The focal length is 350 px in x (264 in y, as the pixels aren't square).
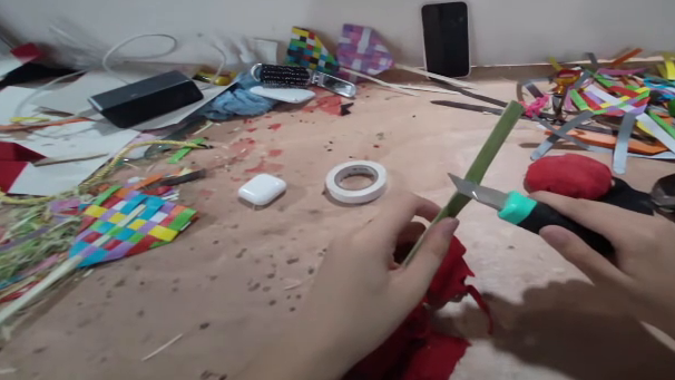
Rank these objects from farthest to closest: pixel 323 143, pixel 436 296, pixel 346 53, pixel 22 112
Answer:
pixel 22 112 → pixel 346 53 → pixel 323 143 → pixel 436 296

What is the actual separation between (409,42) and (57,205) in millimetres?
550

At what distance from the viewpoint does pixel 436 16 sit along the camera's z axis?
0.465 metres

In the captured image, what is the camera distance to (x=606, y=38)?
46.7 centimetres

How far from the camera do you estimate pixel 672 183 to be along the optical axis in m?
0.315

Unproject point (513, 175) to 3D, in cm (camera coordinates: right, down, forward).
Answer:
(20.6, -2.0, 38.2)

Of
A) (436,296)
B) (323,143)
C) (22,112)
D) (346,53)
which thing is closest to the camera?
(436,296)

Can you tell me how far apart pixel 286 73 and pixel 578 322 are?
55.1 centimetres

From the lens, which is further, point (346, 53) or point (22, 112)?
point (22, 112)

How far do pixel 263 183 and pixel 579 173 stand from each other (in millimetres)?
346

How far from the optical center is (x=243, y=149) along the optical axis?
0.509m

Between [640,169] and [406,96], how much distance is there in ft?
1.153

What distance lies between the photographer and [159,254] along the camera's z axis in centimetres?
41.1

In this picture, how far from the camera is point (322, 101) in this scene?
0.561m

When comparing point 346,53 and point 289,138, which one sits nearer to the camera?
point 289,138

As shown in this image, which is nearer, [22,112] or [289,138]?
[289,138]

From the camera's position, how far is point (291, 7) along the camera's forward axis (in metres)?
0.539

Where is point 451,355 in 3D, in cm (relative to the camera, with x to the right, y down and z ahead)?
(8.7, 15.8, 28.0)

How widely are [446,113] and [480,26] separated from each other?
216 millimetres

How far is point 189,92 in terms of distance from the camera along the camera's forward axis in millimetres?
587

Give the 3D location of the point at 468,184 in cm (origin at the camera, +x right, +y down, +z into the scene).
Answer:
(7.9, -0.4, 20.3)

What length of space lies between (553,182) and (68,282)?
482 mm

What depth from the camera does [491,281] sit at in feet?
1.004
